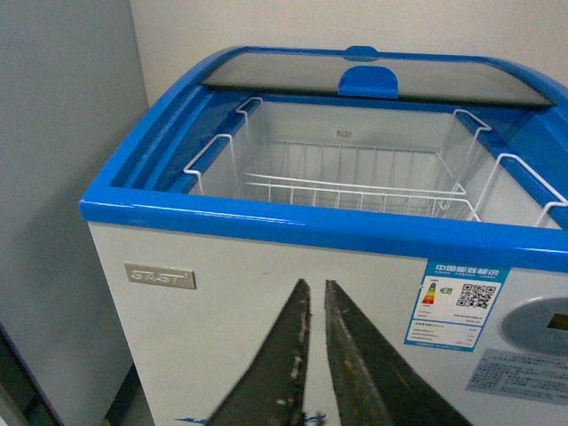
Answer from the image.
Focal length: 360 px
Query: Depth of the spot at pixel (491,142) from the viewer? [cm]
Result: Close to 54.4 cm.
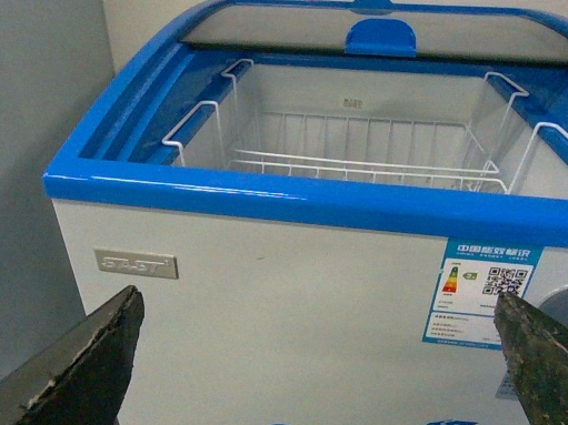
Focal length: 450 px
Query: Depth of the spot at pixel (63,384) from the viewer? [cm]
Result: Close to 6.8 cm.
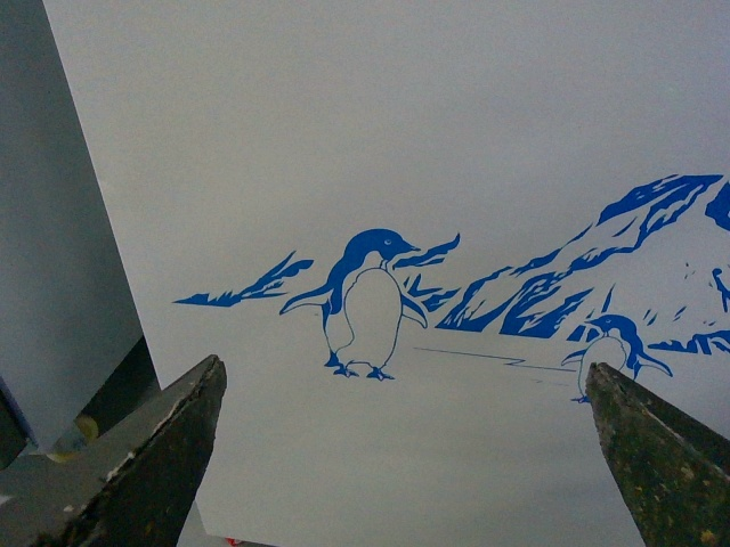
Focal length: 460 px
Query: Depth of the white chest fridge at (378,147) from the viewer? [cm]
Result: Close to 26.5 cm.
